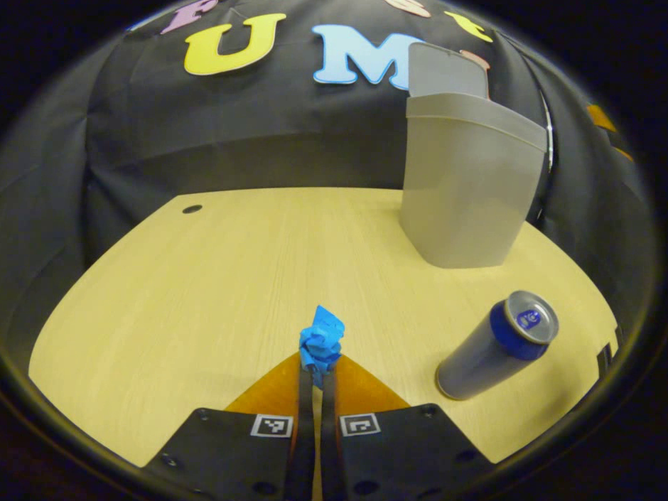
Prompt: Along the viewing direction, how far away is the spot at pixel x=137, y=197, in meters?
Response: Around 0.608 meters.

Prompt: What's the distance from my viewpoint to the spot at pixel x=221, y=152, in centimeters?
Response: Its depth is about 58.7 centimeters.

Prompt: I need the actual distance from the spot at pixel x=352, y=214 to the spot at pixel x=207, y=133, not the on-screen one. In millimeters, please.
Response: My estimate is 536 millimeters.

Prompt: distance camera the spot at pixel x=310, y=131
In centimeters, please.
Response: I'd estimate 58.8 centimeters.

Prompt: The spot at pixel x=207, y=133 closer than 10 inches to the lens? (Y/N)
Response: N

